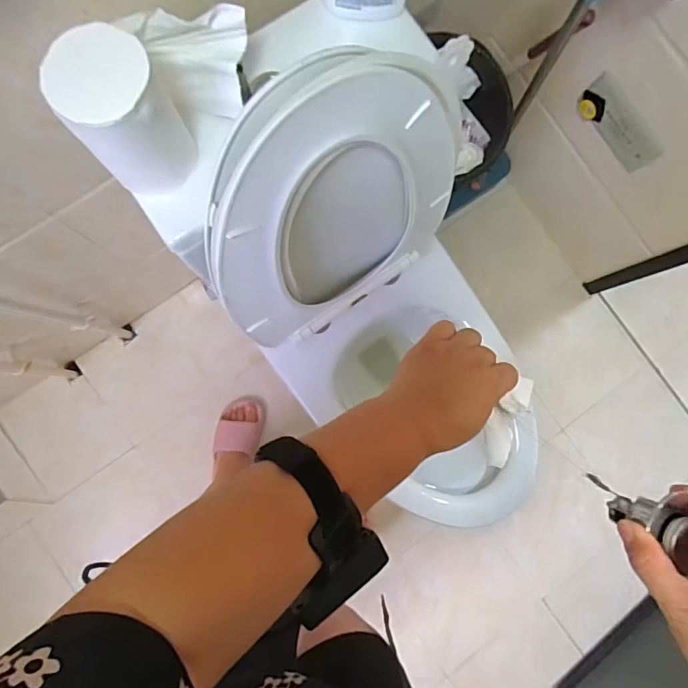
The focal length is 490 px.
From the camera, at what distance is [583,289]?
4.263ft

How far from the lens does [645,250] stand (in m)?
1.058

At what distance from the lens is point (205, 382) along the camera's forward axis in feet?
3.968

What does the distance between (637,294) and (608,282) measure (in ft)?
0.282

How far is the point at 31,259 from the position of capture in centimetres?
76.2

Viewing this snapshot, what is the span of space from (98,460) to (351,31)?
1114mm

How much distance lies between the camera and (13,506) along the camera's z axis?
1193 millimetres

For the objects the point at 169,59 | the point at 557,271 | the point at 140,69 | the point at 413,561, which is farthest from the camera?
the point at 557,271

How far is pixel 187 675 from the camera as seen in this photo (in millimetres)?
213

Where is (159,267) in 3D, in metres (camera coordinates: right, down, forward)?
(-0.388, -0.162, 1.034)

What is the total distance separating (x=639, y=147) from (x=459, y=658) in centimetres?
119.1

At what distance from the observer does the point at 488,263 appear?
1.317 metres

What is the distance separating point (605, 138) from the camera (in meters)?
0.956

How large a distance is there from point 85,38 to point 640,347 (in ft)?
4.455

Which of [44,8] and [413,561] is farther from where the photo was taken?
[413,561]

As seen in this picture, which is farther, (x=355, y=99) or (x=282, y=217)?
(x=282, y=217)

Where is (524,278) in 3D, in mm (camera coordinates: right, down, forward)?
(483, -176, 1317)

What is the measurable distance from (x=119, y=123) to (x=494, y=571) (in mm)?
1241

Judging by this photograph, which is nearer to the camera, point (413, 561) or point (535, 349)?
point (413, 561)

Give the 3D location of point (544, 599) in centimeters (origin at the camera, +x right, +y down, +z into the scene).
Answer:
(49.6, 63.1, 121.8)

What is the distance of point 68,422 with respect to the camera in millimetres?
1197

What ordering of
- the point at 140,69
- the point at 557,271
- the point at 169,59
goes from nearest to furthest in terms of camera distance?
the point at 140,69 < the point at 169,59 < the point at 557,271

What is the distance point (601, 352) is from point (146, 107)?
4.123 ft
